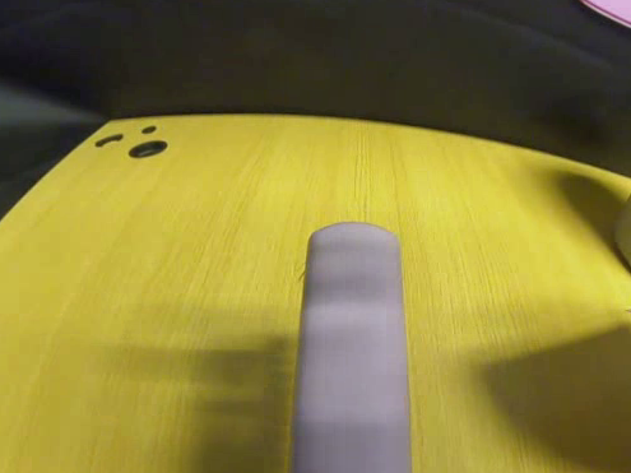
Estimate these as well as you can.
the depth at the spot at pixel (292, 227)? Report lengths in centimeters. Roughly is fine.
40
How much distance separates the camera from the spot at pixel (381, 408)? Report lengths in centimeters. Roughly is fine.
11
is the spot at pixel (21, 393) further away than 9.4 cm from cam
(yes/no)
Yes
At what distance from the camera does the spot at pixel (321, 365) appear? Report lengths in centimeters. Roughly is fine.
12
